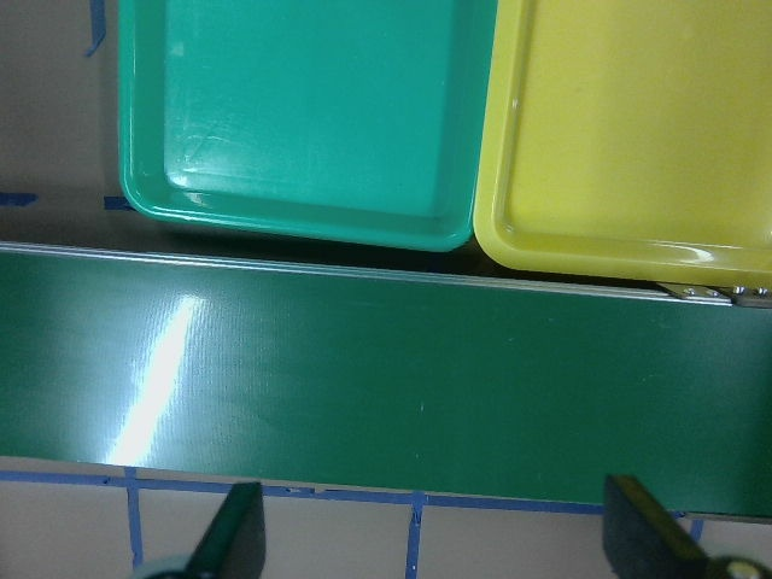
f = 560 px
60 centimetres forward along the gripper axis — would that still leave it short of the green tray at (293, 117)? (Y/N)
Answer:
N.
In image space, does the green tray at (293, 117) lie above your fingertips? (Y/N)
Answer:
Y.
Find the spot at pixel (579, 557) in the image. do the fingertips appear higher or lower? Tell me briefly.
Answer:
In the image, the fingertips appear higher than the spot at pixel (579, 557).
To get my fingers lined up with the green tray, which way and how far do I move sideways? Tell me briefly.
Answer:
8.0 centimetres to the left.
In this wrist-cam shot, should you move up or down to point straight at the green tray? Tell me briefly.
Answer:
Up in the wrist-cam view.
